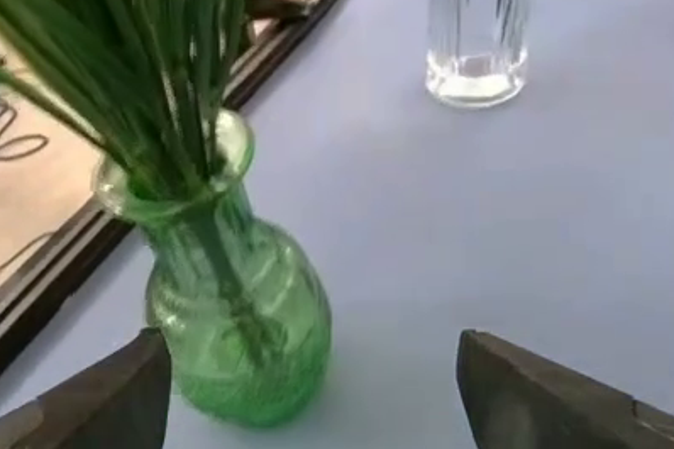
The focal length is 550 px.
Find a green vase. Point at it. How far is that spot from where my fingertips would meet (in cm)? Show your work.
Where the fingertips would meet: at (318, 353), depth ~ 11.0 cm
Green vase: at (237, 309), depth ~ 18.8 cm
Forward = object depth - fingertip depth = 18.8 - 11.0 = 7.8 cm
Right of the fingertips ~ -2.0 cm
Down from the fingertips ~ -0.1 cm
Total distance = sqrt(forward**2 + right**2 + down**2) = sqrt(7.8**2 + (-2.0)**2 + (-0.1)**2) = 8.1 cm
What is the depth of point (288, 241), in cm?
21.5
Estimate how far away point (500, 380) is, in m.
0.090
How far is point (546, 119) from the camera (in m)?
0.335
